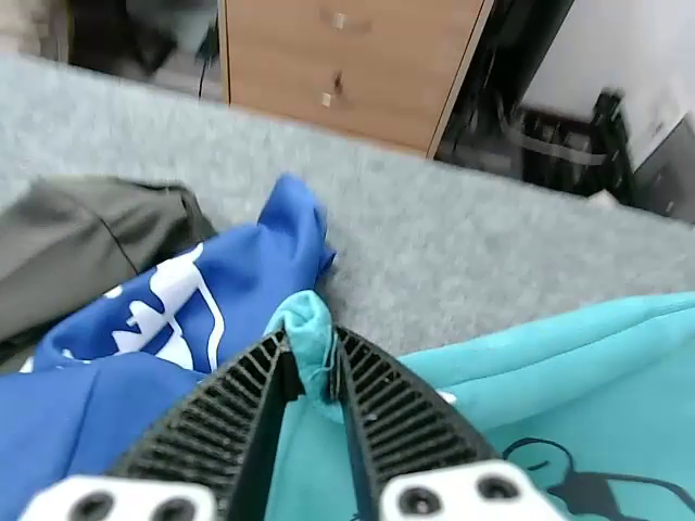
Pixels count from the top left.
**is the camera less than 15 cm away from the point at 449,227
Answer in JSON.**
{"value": false}

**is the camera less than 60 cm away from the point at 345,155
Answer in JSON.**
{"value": true}

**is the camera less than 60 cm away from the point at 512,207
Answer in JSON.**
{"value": true}

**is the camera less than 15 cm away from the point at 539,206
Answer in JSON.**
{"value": false}

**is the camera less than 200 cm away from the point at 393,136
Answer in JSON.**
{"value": true}

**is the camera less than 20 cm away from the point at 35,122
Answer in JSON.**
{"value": false}

